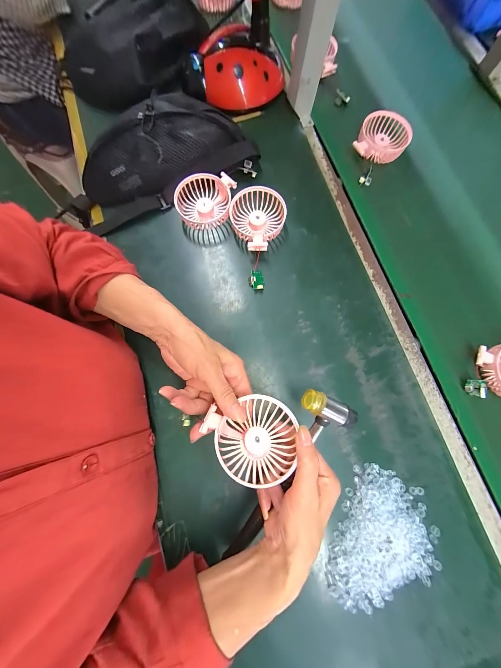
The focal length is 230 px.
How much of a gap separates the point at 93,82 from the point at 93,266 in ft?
1.42

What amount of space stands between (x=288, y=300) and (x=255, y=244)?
0.328 ft

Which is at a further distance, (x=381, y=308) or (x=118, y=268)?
(x=381, y=308)

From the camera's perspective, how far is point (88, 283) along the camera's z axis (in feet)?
0.87

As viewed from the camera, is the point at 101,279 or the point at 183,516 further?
the point at 183,516

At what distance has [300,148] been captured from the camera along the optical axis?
414 mm

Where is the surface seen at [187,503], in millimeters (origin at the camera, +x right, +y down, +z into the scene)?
(-85, 229, 309)

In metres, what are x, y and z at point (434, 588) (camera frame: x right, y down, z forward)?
(0.234, 0.322, 0.290)

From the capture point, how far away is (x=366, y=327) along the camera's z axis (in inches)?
14.04

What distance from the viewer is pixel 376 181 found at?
41.8cm

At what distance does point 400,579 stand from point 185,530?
0.28 m

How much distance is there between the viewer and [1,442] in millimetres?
156

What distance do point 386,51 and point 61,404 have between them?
0.90 meters

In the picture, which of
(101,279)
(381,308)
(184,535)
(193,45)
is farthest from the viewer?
(193,45)

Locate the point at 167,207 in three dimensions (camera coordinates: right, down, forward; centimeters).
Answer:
(-14.3, -21.7, 39.3)

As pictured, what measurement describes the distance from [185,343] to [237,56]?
1.684 ft

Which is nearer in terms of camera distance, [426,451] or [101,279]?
[101,279]

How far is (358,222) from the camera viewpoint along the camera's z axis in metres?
0.39

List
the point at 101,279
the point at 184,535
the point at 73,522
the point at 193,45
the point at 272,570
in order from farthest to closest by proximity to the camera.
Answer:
the point at 193,45, the point at 184,535, the point at 101,279, the point at 272,570, the point at 73,522

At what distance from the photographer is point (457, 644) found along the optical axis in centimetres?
27.9

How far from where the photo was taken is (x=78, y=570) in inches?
7.38

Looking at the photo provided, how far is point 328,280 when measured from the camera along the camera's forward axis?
1.232ft

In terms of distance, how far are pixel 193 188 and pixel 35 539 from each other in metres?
0.46
